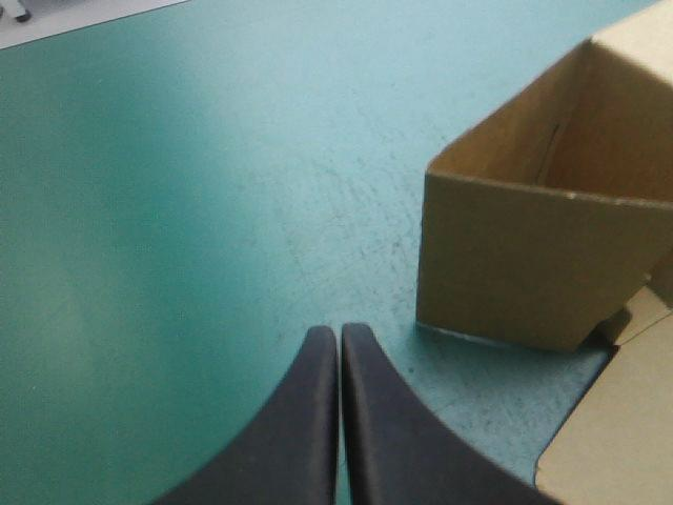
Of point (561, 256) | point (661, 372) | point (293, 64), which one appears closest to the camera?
point (561, 256)

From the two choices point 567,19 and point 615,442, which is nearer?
point 615,442

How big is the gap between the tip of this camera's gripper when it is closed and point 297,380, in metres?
0.03

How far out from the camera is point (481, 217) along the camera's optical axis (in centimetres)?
23.8

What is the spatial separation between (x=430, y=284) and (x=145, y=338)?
19.6 cm

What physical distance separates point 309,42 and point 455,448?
467mm

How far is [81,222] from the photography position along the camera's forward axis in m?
0.40

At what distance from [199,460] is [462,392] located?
167 millimetres

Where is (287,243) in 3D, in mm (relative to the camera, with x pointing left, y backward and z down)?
(33, -386, 13)

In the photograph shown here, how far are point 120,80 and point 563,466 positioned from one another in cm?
45.6

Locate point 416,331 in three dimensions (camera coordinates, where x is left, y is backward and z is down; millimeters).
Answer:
(-57, -351, 71)

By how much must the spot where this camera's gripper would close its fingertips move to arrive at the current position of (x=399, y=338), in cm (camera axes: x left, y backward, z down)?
(-4.3, -22.9, 4.3)

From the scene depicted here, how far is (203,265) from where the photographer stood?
0.38 m

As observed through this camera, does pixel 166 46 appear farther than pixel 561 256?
Yes

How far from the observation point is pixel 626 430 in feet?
1.03

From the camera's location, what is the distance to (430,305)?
0.32 meters

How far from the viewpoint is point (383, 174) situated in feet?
1.36

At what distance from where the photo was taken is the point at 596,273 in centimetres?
25.2

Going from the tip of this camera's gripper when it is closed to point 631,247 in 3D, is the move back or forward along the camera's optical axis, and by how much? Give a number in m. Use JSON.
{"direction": "forward", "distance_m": 0.110}

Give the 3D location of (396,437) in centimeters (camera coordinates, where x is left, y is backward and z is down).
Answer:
(-0.9, -7.3, 2.9)

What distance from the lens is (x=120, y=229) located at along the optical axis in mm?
397

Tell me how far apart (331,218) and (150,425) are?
7.30 inches

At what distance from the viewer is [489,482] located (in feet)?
0.20

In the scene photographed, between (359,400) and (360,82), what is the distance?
409 millimetres

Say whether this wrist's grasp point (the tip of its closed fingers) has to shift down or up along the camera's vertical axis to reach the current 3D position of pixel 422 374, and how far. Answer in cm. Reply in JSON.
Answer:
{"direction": "down", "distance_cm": 6.4}

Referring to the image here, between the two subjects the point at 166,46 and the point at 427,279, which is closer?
the point at 427,279

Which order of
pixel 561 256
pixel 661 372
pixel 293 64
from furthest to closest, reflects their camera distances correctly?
pixel 293 64 → pixel 661 372 → pixel 561 256
